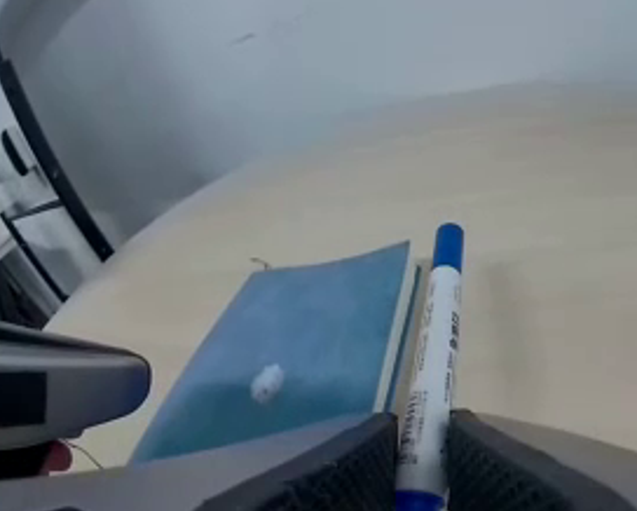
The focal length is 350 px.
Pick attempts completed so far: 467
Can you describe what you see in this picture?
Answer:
A white marker with blue ends is held upright between two black gripper jaws, next to a blue-covered book on a pale wooden table.
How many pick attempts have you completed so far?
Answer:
467 pick attempts
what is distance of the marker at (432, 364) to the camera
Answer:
124 millimeters
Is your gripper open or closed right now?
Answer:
It is closed around a marker.
